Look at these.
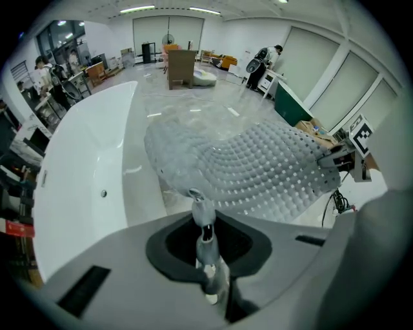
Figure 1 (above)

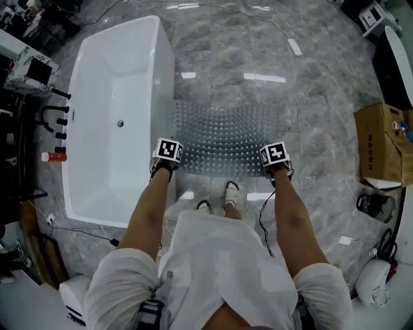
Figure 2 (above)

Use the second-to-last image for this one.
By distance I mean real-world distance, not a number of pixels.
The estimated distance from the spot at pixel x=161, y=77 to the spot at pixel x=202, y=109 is 2.00 metres.
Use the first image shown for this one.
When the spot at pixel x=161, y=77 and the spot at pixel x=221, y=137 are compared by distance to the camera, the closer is the spot at pixel x=221, y=137.
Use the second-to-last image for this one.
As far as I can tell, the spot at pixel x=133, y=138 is 0.40 metres from the camera.
